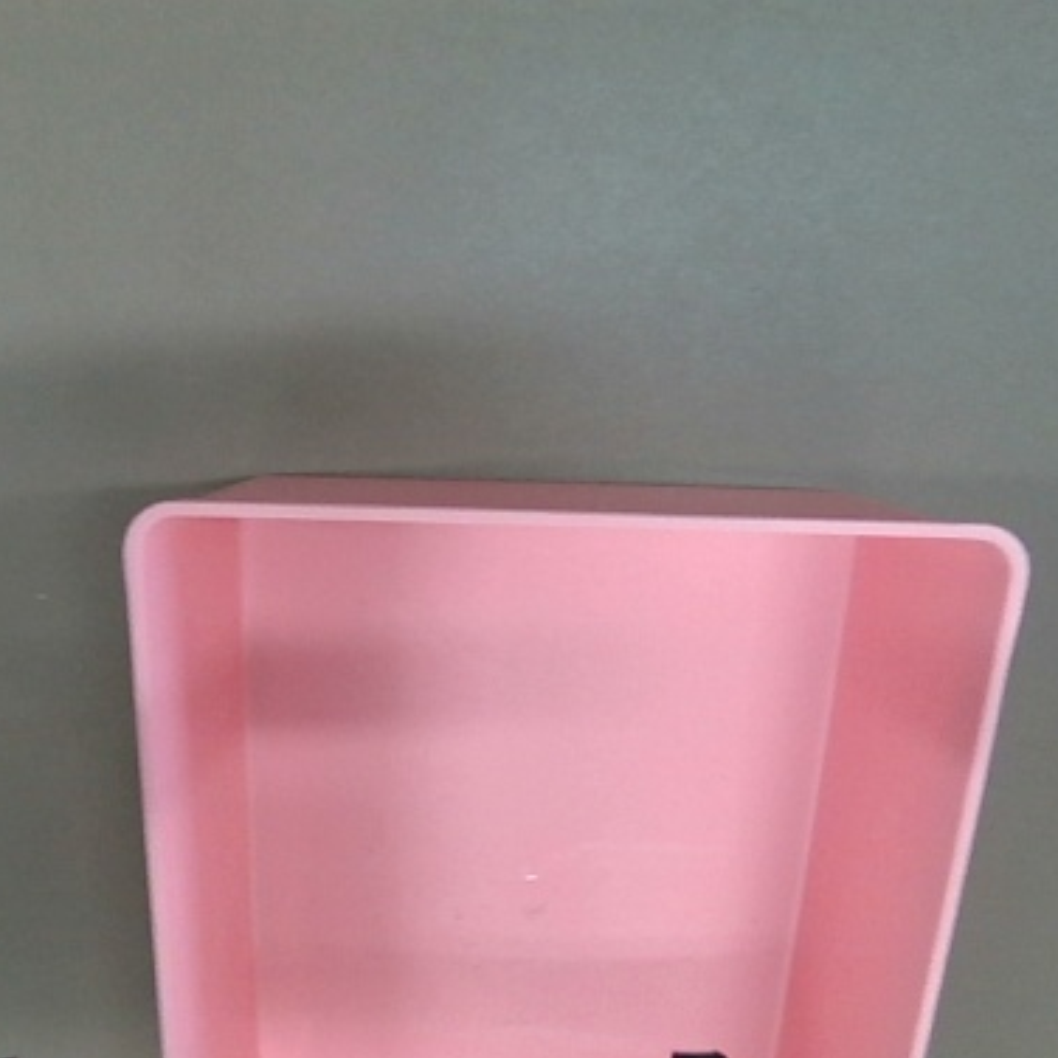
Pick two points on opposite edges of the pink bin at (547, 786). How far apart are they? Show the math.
Physical span ≈ 24.2 cm
Edge pixels: (153, 913), (955, 913)
Span in the image = 955 - 153 = 802 px
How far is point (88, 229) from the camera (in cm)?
35.6
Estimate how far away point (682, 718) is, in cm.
40.6
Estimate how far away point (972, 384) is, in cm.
36.0
